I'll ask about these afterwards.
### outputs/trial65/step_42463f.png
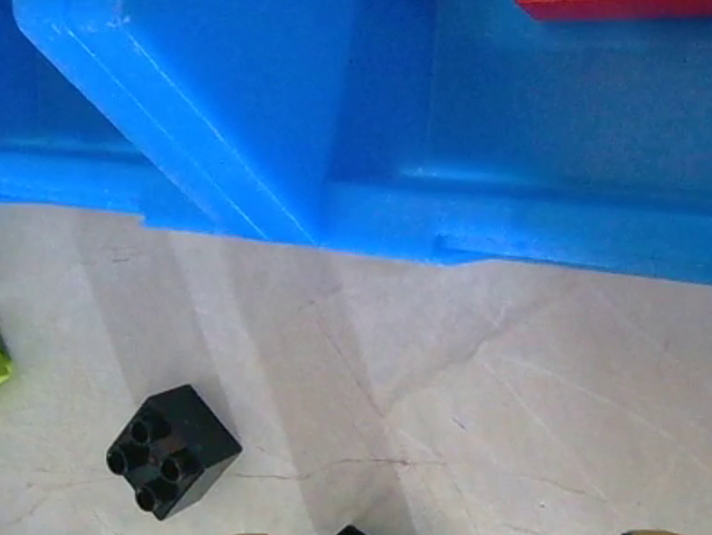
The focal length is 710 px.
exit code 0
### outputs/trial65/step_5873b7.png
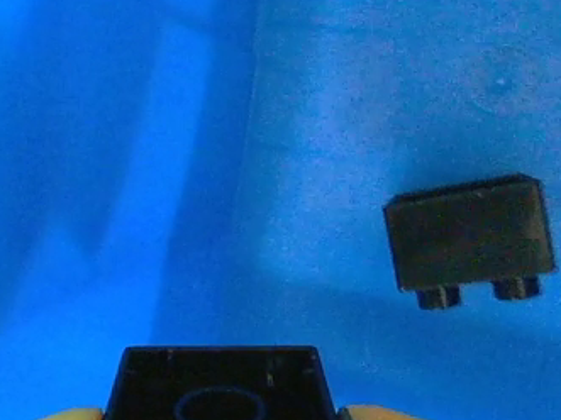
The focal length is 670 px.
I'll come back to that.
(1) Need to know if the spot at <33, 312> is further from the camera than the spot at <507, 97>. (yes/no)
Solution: No.
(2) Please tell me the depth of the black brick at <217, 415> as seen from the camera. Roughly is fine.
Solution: 9 centimetres.
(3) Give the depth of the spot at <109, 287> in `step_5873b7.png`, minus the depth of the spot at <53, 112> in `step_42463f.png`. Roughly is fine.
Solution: -14 centimetres.
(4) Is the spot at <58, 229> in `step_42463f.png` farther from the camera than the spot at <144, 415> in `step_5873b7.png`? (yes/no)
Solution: Yes.
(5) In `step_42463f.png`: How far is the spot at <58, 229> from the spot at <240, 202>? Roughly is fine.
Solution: 16 centimetres.
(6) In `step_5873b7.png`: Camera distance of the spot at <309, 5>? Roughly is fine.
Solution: 18 centimetres.
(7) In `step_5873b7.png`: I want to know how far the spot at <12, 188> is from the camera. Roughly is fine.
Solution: 9 centimetres.
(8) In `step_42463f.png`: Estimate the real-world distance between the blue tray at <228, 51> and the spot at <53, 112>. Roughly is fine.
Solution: 16 centimetres.
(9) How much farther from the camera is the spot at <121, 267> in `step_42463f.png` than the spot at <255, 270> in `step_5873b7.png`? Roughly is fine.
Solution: 8 centimetres.
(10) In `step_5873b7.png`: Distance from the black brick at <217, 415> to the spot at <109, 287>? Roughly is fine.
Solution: 4 centimetres.
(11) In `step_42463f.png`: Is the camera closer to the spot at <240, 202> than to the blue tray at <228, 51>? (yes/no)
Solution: No.
